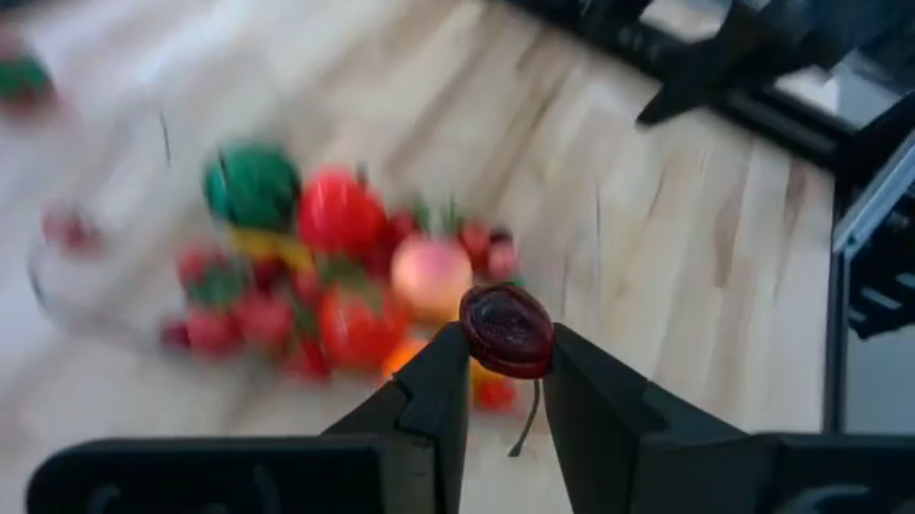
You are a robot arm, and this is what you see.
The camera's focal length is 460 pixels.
Q1. What's the actual width across the red berry at x=215, y=337? Tell me briefly.
A1. Close to 2.6 centimetres.

Q2. Which is the far one, the red berry at x=215, y=337 or the stem at x=529, y=423? Answer in a sentence.
A2. I think the stem.

